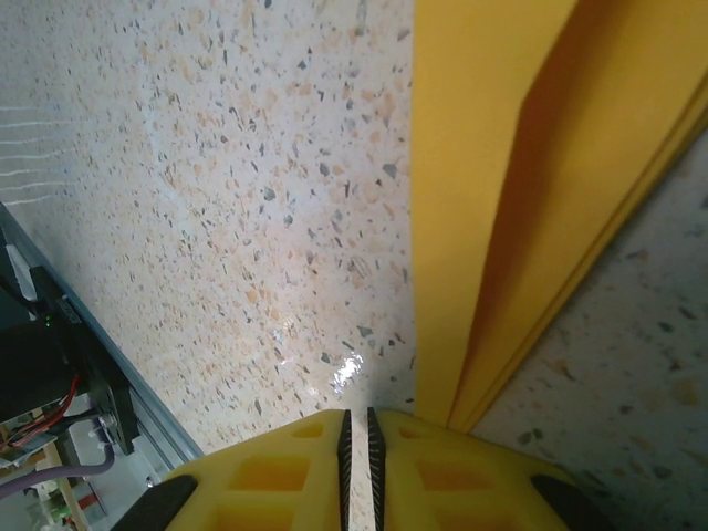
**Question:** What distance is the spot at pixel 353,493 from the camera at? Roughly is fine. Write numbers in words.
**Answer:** eleven centimetres

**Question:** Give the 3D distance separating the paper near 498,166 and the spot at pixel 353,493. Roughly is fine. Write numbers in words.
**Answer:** nine centimetres

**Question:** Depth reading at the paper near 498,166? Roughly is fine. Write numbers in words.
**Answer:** six centimetres

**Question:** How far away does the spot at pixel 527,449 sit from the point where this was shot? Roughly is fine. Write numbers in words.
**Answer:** seven centimetres

